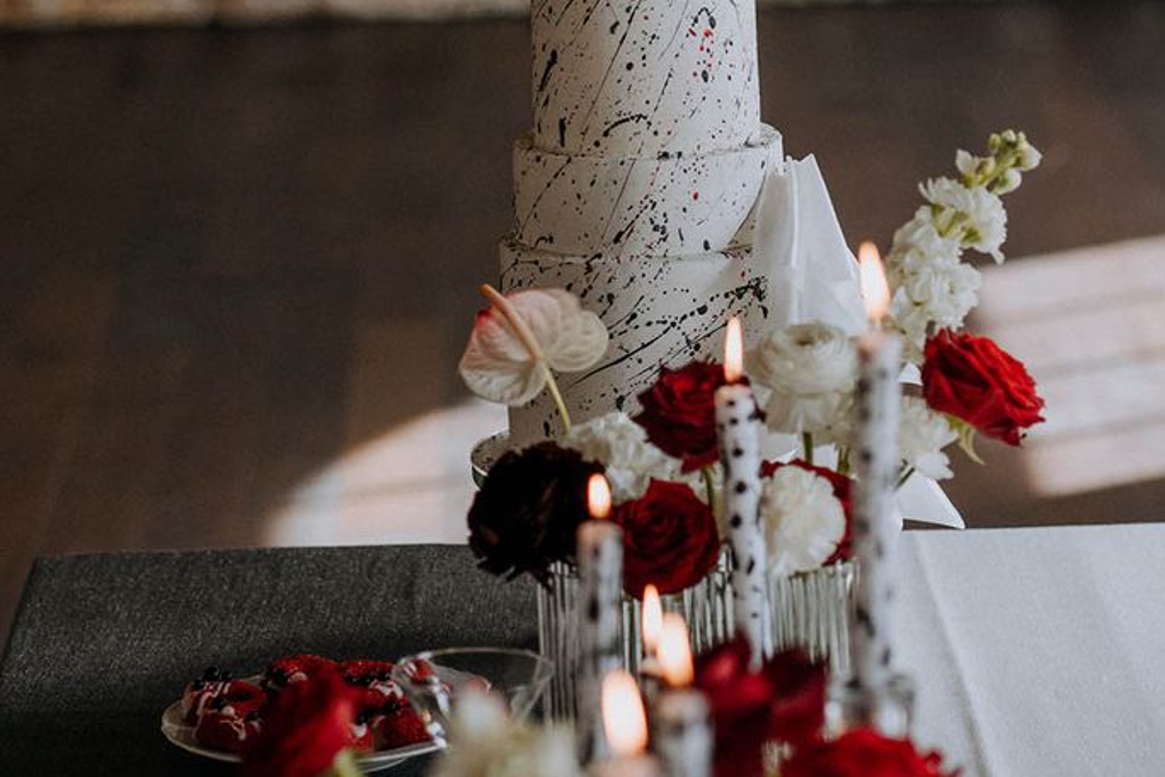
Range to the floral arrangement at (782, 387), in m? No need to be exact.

1.92 m.

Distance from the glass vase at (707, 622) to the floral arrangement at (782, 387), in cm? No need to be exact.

29 cm.

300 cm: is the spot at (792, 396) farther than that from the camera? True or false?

False.

